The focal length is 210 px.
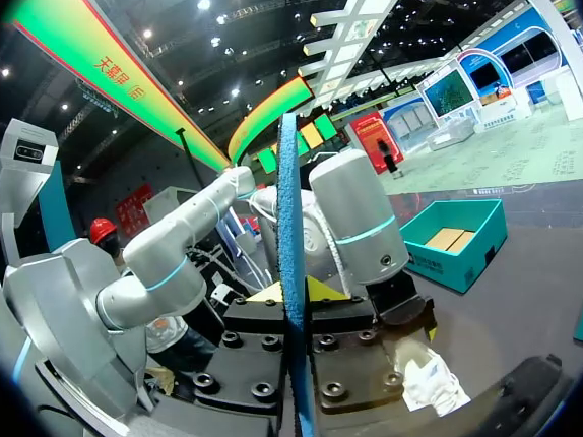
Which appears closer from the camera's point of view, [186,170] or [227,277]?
[227,277]

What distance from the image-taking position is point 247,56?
16.853 feet

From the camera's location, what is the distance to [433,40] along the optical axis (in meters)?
5.485

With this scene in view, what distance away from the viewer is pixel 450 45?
512.2cm

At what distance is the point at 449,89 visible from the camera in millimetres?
4437

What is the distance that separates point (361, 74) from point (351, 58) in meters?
1.350

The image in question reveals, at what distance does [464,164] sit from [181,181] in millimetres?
8656

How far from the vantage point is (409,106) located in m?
6.313

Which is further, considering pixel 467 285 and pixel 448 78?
pixel 448 78

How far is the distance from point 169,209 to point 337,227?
537.8 cm

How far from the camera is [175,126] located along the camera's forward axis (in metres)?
5.910

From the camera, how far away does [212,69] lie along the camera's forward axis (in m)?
5.066

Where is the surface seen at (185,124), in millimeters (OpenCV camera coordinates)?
(-3596, -3064, 6089)

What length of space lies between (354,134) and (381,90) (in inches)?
123.07

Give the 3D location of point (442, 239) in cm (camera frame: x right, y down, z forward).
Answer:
(62.7, 10.1, 73.9)

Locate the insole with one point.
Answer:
[292,271]

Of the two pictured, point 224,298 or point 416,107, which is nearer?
point 224,298

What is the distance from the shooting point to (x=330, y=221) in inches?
11.54
